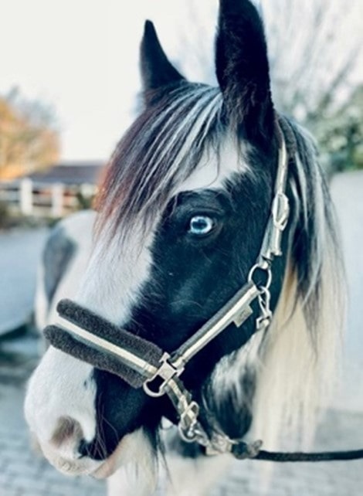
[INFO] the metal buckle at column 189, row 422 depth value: 1.207 m
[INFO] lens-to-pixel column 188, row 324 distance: 1.119 m
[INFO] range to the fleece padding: 1.060 m
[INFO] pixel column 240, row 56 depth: 1.096 m
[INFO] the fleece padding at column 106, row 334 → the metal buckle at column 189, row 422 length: 0.249 m
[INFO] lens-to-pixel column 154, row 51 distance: 1.325 m
